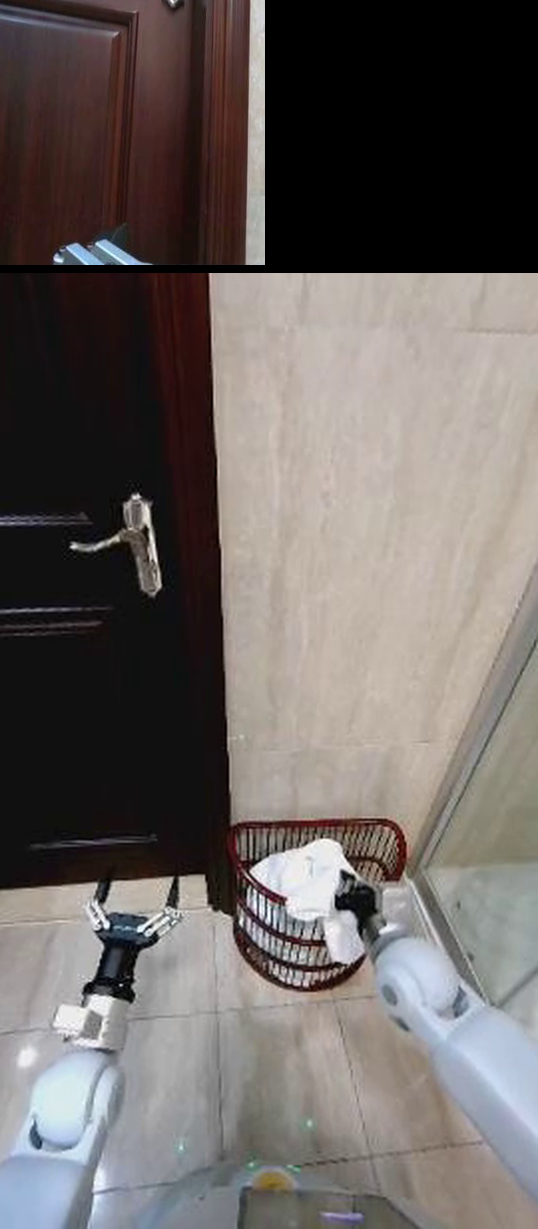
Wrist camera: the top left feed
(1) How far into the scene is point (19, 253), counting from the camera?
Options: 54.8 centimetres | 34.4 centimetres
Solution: 54.8 centimetres
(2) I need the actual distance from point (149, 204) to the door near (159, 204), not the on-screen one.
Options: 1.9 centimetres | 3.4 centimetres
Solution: 1.9 centimetres
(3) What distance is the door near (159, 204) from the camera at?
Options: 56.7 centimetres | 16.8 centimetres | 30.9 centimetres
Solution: 56.7 centimetres
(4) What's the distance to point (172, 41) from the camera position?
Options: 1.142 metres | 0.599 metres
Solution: 0.599 metres
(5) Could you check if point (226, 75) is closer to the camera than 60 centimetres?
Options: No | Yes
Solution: Yes
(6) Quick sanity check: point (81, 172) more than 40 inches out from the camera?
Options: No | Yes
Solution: No
